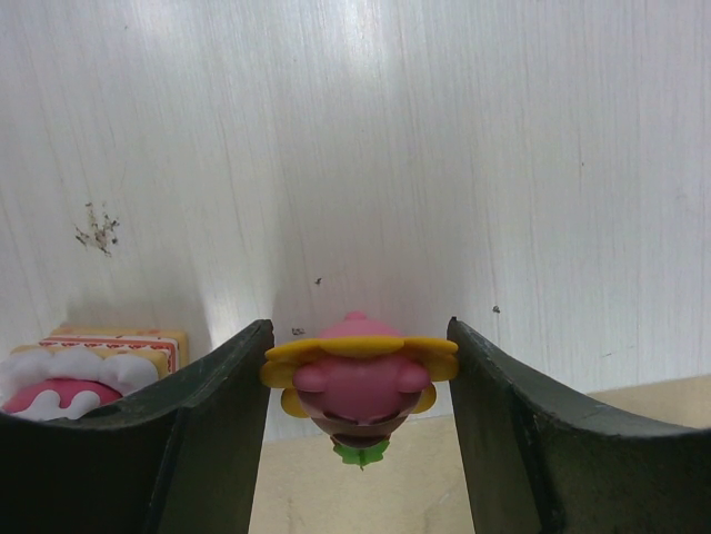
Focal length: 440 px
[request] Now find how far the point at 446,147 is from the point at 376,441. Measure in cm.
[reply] 9.9 cm
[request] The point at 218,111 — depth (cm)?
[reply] 14.6 cm
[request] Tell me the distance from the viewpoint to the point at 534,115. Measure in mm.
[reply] 150 mm
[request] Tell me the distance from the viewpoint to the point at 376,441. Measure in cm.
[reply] 12.6 cm
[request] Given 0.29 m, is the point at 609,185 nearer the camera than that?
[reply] yes
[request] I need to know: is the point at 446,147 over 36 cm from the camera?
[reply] no
